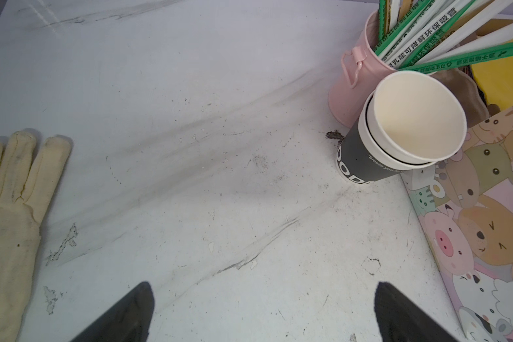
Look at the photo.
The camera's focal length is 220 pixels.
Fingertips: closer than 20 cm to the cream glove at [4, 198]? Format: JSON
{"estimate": false}
